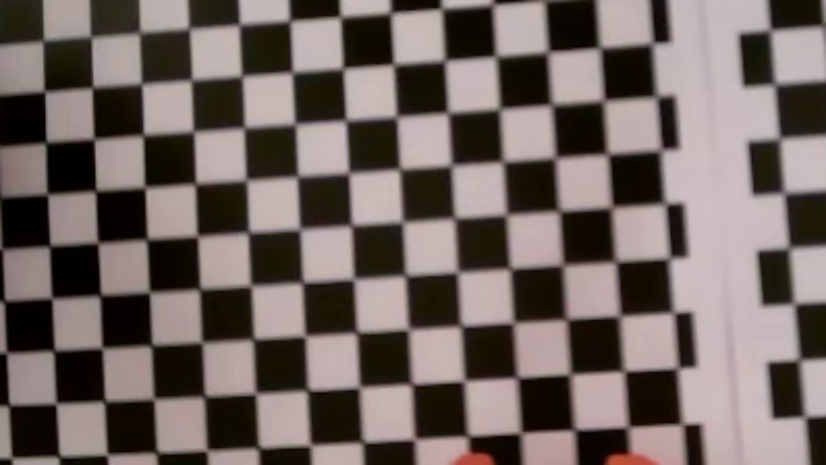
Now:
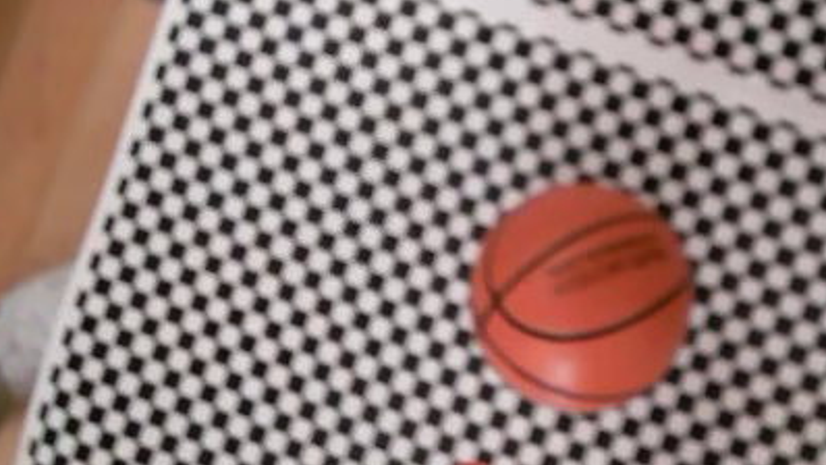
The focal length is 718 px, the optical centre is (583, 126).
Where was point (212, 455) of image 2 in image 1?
out of view
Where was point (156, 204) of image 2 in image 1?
out of view
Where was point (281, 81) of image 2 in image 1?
out of view
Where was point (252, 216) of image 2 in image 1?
out of view
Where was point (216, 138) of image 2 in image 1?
out of view
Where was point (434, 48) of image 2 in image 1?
out of view
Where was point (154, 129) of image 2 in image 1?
out of view
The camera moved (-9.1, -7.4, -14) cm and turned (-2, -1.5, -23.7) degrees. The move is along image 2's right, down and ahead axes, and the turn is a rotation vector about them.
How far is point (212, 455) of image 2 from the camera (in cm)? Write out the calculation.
In image 1: out of view, so can't triangulate
Depth ≈ 22.7 cm
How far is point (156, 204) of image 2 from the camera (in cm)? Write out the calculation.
In image 1: out of view, so can't triangulate
Depth ≈ 22.7 cm
